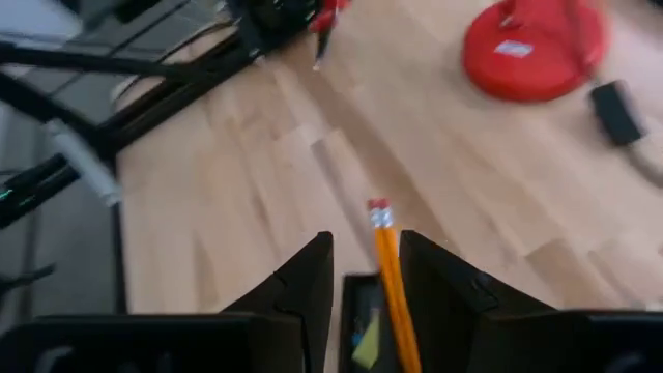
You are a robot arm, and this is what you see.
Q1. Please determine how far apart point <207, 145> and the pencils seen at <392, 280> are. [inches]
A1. 15.4 inches.

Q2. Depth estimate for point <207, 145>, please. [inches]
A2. 20.7 inches.

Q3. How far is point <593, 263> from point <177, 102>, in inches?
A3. 24.3 inches.

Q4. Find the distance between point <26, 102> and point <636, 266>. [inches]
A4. 29.8 inches.

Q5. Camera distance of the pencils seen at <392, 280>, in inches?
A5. 10.0 inches.

